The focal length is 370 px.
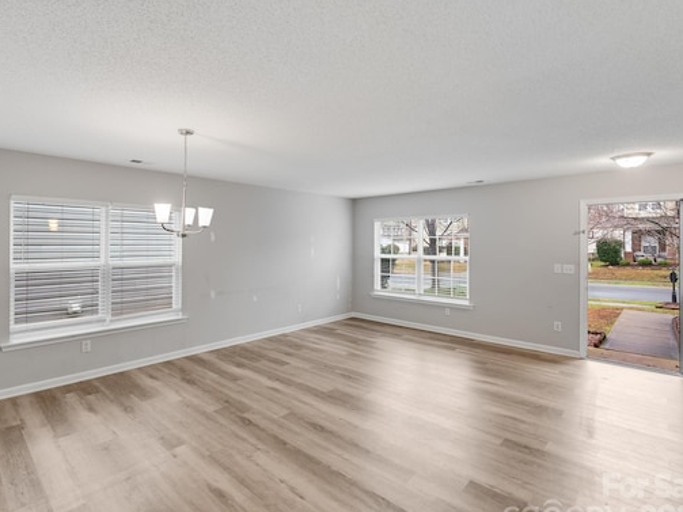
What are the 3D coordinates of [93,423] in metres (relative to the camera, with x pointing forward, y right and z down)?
(2.89, -2.10, 1.41)

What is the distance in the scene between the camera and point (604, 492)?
2.32 metres

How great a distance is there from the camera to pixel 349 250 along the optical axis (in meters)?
7.62

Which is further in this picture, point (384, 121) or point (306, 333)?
point (306, 333)

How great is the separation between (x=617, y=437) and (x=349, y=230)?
5.34m

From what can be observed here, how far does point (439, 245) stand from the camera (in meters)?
6.60

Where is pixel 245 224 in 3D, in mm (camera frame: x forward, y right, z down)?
(5527, -1493, -475)

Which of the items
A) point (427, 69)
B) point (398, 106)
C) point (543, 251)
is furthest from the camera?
point (543, 251)

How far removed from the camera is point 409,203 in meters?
6.81

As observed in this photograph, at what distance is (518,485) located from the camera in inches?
92.5

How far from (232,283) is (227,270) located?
0.70 ft

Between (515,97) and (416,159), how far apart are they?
5.56 feet

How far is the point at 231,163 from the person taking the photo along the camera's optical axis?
4199 mm

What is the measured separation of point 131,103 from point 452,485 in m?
3.25

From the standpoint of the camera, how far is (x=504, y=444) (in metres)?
2.82

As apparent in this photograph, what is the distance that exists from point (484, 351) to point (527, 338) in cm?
73

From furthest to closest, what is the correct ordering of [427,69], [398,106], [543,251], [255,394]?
1. [543,251]
2. [255,394]
3. [398,106]
4. [427,69]

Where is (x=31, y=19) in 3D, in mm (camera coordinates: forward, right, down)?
(1488, -1337, -1019)

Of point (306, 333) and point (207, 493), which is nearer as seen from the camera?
point (207, 493)

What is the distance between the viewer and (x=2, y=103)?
2329 mm

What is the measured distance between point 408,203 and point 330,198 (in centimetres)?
144

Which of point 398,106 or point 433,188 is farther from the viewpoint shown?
point 433,188

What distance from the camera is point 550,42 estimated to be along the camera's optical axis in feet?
6.16
